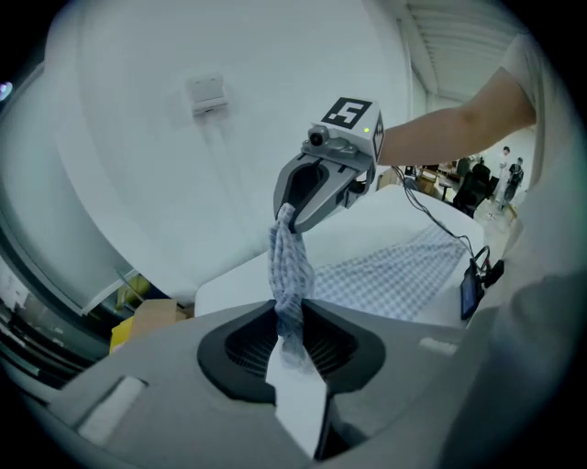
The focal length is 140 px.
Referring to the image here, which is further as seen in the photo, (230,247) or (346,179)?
(230,247)

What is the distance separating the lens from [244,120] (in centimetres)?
30.5

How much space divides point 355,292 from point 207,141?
21.53 inches

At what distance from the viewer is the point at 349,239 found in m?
0.469

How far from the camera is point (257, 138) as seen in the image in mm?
351

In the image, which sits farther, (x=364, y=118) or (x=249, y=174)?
(x=249, y=174)

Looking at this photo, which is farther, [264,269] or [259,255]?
[259,255]

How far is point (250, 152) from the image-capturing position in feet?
1.185

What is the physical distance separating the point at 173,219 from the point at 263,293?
325 millimetres

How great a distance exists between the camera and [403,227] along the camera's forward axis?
0.464m

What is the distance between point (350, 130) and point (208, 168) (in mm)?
342

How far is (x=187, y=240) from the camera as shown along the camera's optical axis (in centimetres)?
35.0

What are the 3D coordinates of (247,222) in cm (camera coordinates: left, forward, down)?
(15.2, 45.7, -3.7)

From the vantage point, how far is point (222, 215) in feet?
1.292

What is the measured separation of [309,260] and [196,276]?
15.19 inches

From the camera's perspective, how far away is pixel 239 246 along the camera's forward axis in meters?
0.480

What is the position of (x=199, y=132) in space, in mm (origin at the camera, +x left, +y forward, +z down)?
(225, 256, -247)
